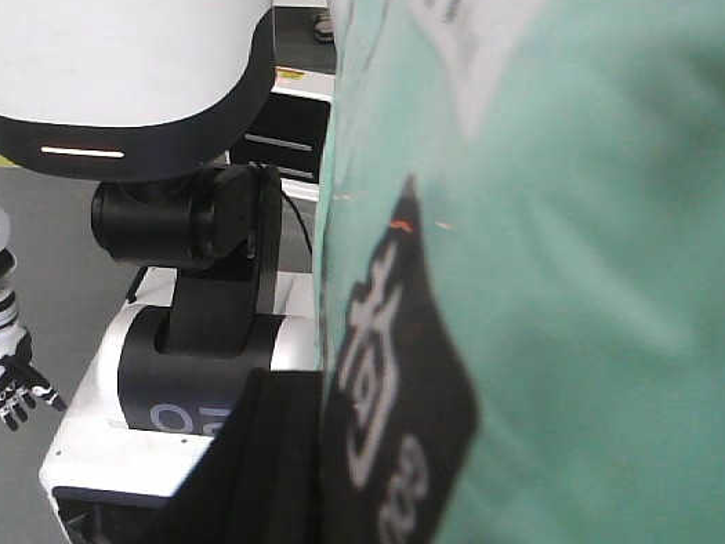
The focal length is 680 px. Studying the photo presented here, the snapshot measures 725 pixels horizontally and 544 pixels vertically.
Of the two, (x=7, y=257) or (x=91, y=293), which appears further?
(x=91, y=293)

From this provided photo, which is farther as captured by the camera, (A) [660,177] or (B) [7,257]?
(B) [7,257]

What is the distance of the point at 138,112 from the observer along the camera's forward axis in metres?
0.579

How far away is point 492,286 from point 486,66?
32 mm

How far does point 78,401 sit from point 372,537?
40.90 inches

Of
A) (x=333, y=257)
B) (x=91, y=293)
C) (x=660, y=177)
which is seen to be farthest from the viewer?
(x=91, y=293)

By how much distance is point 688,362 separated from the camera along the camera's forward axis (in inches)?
2.81

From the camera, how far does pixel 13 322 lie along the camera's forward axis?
94.6 cm

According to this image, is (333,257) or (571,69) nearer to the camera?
(571,69)

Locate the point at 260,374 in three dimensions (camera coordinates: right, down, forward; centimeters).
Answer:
(-1.7, 1.7, 11.4)

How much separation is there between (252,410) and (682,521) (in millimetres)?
60

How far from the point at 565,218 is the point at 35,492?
1.404 metres

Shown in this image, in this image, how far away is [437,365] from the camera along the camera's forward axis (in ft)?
0.244

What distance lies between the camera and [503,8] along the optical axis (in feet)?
0.275

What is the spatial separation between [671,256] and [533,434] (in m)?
0.022

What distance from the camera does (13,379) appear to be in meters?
0.985

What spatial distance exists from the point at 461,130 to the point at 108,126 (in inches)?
22.11

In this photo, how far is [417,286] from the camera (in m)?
0.082

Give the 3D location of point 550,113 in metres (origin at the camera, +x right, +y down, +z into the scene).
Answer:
(0.021, -0.017, 0.073)

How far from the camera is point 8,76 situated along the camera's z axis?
0.570 meters

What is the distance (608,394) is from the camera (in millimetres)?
71

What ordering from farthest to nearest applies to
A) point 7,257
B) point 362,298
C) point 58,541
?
point 58,541
point 7,257
point 362,298

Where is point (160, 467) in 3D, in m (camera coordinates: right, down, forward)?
(-0.278, 0.270, 0.972)
